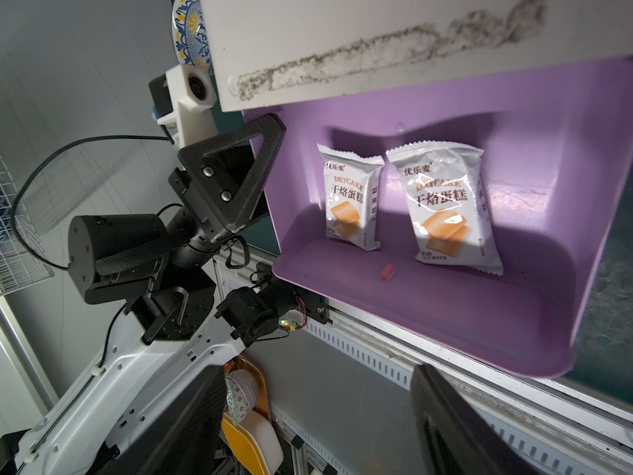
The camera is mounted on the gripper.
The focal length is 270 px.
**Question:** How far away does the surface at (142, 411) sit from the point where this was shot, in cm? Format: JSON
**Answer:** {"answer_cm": 34.9}

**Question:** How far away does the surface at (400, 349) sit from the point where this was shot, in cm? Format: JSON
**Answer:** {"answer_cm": 41.8}

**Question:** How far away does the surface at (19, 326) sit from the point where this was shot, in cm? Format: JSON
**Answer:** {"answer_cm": 45.0}

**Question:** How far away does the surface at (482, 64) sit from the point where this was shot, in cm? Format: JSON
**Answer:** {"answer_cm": 8.4}

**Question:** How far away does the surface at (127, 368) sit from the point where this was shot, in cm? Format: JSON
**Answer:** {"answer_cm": 28.7}

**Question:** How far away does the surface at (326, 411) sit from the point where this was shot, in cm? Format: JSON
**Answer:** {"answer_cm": 58.9}

